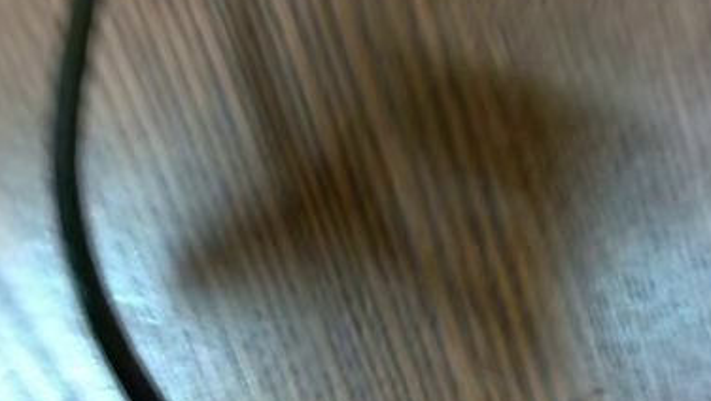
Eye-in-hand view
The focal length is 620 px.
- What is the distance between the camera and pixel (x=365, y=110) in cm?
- From the viewpoint of this photo, pixel (x=365, y=110) is 11.6 cm away.
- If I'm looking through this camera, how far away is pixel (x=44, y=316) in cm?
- From where the picture was taken, pixel (x=44, y=316) is about 13.0 cm away.
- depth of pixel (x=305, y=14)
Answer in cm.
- In this image, the depth of pixel (x=305, y=14) is roughly 11.3 cm.
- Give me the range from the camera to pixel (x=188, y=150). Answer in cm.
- Pixel (x=188, y=150) has a depth from the camera of 12.0 cm.
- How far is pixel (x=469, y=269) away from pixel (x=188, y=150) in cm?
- Going straight from pixel (x=469, y=269) to pixel (x=188, y=150) covers 6.0 cm.
